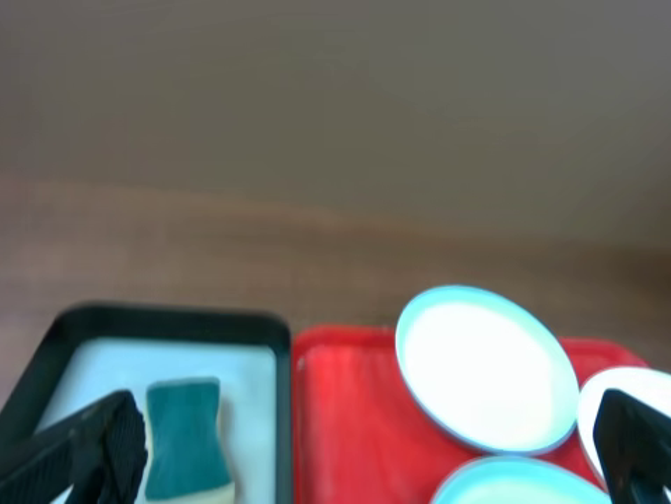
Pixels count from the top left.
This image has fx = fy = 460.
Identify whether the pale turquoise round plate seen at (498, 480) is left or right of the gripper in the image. Right
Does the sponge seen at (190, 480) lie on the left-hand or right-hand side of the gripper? Left
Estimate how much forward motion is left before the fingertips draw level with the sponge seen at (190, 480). 0.122 metres
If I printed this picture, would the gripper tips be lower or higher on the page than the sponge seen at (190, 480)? Higher
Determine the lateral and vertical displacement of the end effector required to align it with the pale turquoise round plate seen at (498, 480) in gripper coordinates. Right 0.102 metres / down 0.245 metres
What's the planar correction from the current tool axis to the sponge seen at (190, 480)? Left 0.113 metres / down 0.183 metres
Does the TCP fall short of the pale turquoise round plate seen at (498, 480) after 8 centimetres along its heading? Yep
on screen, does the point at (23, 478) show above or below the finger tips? Below
